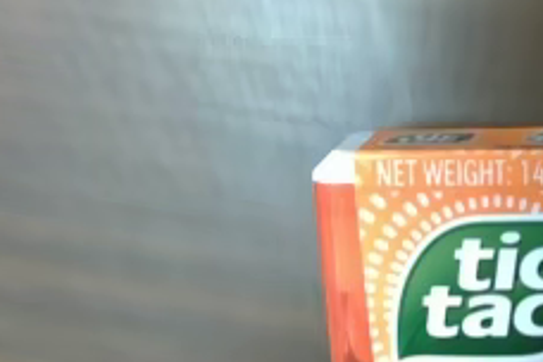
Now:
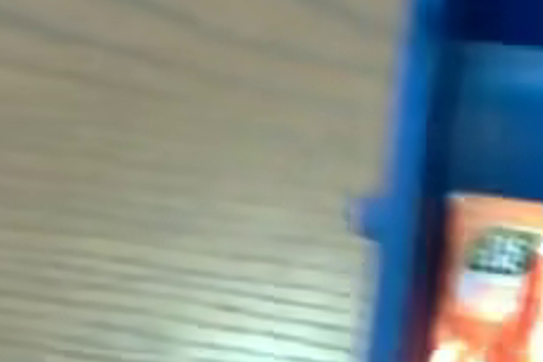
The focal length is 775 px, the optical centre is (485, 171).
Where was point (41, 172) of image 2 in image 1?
out of view
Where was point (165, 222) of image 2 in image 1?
out of view
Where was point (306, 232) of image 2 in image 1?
out of view
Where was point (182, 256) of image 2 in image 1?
out of view
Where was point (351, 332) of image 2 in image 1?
out of view
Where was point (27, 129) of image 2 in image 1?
out of view
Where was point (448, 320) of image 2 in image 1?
out of view
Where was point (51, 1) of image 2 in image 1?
out of view
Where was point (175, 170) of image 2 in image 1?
out of view
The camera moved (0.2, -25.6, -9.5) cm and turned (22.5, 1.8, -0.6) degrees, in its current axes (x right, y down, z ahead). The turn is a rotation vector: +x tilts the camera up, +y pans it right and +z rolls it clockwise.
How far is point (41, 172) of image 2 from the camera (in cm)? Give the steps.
Same point in image 1: out of view, so can't triangulate
Estimated depth ≈ 25.5 cm
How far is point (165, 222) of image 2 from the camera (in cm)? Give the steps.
Same point in image 1: out of view, so can't triangulate
Estimated depth ≈ 25.2 cm
